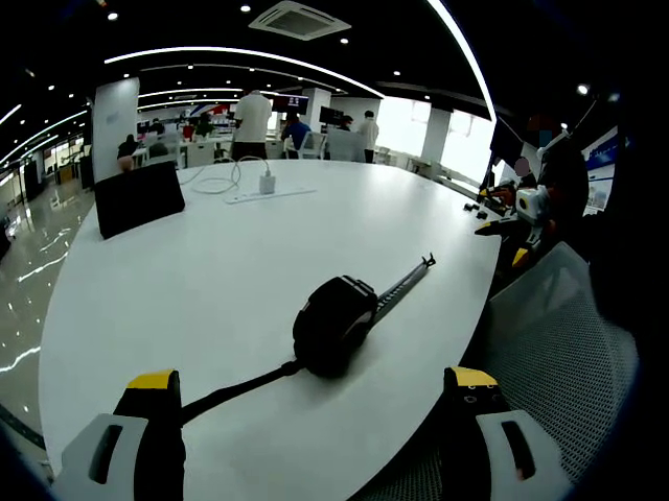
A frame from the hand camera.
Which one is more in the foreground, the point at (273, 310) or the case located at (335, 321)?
I'd say the case located at (335, 321).
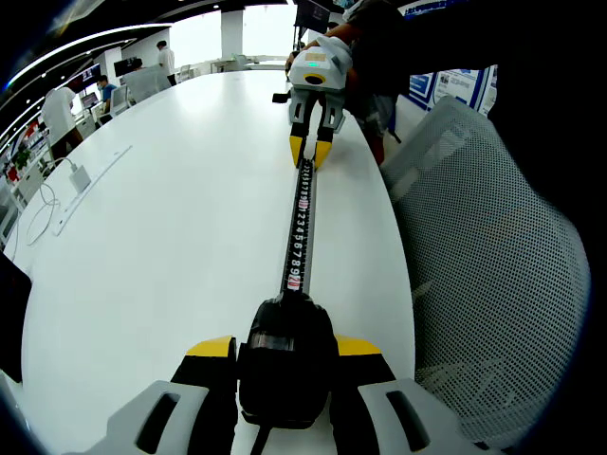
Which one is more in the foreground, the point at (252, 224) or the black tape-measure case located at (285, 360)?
I'd say the black tape-measure case located at (285, 360).
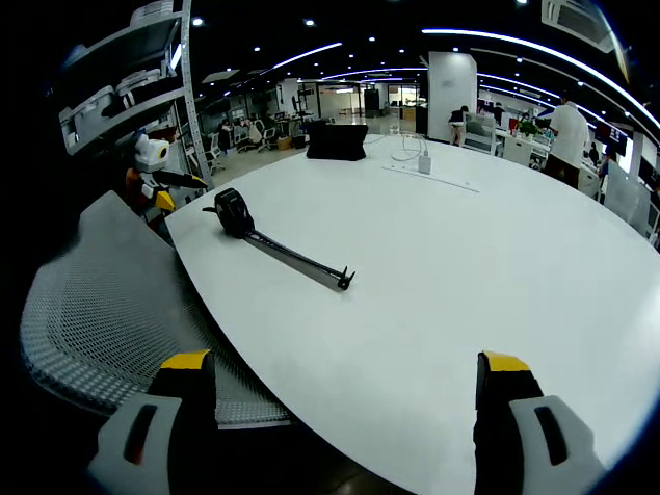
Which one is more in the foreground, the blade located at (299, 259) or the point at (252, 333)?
I'd say the point at (252, 333).
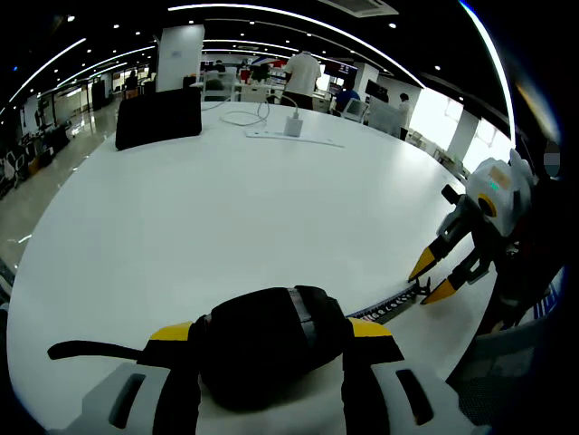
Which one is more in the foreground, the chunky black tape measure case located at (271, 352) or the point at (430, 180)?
I'd say the chunky black tape measure case located at (271, 352).
